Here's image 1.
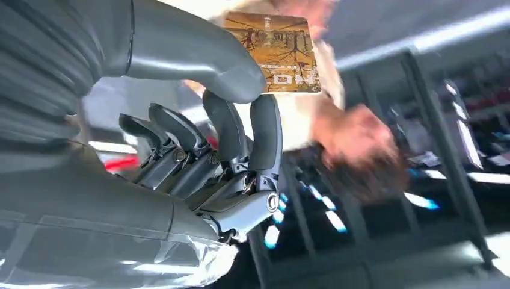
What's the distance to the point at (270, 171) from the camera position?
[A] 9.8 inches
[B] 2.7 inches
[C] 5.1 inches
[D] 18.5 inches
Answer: [C]
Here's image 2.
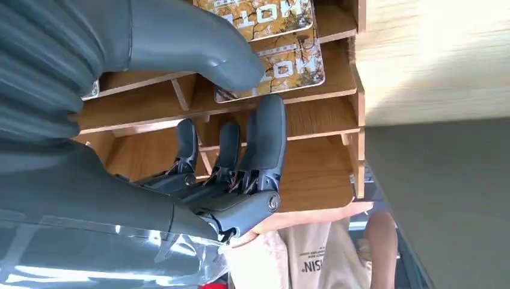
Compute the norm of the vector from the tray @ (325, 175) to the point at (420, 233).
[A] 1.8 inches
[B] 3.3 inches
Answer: [B]
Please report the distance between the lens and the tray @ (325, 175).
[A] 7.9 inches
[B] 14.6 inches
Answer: [A]
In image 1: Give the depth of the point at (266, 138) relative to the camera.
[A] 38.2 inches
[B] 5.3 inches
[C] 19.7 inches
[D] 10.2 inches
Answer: [B]
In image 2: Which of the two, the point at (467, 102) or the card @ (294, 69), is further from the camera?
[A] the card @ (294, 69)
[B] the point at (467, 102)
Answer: [B]
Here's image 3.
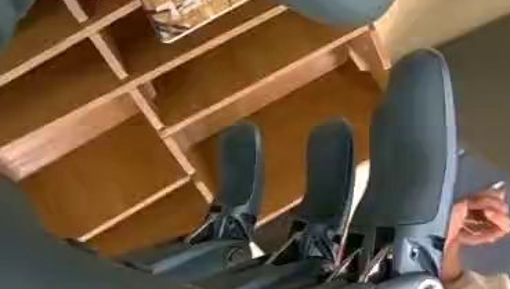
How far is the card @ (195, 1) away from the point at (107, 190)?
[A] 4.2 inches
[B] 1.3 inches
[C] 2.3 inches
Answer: [A]
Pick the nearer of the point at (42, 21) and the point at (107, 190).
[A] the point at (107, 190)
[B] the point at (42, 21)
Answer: [B]
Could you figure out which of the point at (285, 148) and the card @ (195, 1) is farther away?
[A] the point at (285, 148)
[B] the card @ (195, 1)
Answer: [A]
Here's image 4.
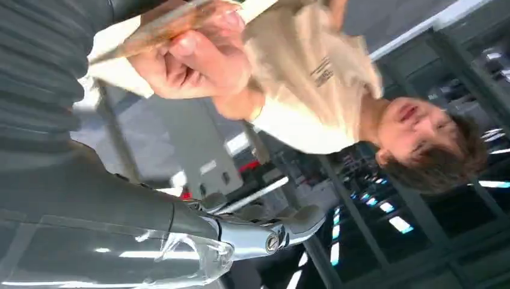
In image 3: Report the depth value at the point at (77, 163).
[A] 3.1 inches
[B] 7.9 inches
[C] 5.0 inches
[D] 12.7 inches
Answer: [D]
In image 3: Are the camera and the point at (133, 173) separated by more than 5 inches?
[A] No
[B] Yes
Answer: [B]
